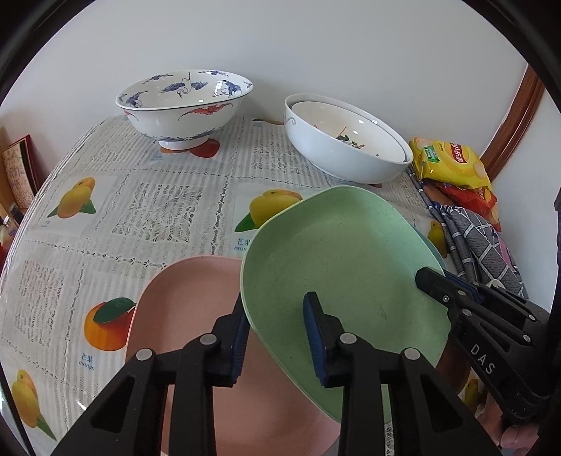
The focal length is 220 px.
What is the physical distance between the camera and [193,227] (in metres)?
0.18

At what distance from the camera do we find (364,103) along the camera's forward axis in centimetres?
32.5

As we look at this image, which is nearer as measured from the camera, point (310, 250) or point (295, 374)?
point (295, 374)

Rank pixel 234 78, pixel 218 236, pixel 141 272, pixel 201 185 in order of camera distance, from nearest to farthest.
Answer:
pixel 141 272
pixel 218 236
pixel 201 185
pixel 234 78

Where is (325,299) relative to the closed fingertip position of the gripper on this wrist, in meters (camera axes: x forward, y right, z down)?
(0.001, 0.031, 0.000)

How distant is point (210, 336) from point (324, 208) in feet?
0.36

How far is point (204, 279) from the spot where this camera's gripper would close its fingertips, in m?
0.05

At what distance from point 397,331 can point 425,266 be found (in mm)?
56

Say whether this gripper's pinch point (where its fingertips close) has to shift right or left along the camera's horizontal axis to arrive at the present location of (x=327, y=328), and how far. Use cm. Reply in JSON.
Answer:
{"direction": "right", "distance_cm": 2.2}

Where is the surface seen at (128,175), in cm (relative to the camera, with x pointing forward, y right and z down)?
(20.1, -17.5, -8.1)

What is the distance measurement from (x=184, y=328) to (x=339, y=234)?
0.13 meters

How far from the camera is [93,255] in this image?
14.3 centimetres

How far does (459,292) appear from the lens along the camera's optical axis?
4.16 inches

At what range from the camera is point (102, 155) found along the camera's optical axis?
0.21m

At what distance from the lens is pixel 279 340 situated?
0.354 ft

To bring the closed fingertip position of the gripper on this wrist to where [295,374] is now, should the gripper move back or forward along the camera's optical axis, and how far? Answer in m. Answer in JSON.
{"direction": "back", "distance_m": 0.033}

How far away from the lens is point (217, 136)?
0.28 m

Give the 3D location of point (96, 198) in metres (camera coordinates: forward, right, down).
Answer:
(0.175, -0.203, -0.052)

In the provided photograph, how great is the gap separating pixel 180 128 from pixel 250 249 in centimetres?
17.4

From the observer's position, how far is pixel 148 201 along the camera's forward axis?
0.19 m

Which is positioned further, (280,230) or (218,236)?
(218,236)

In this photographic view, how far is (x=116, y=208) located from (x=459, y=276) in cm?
43.7

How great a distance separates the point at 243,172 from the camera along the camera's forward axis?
240 millimetres

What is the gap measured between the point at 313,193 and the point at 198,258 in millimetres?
152

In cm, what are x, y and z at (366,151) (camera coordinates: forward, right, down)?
(31.3, 14.8, -15.4)

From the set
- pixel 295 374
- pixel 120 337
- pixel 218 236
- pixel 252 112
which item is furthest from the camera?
pixel 252 112

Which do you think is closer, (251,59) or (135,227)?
(135,227)
